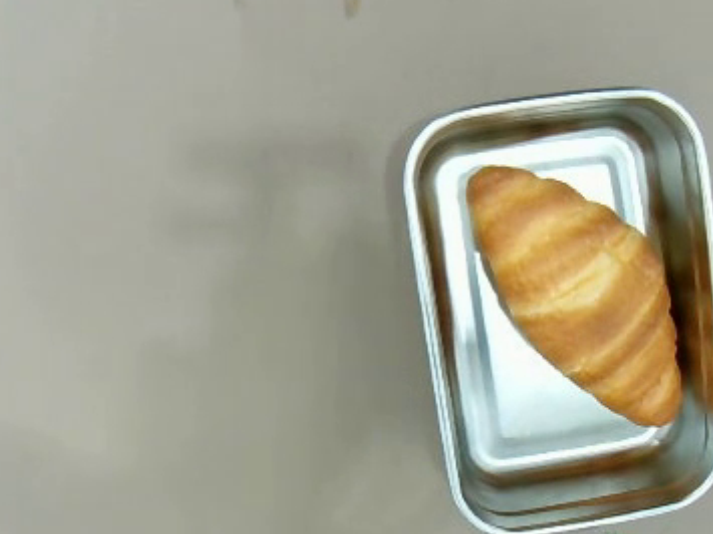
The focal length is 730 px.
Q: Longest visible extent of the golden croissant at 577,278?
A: 12.7 centimetres
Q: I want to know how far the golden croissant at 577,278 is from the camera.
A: 29.3 centimetres
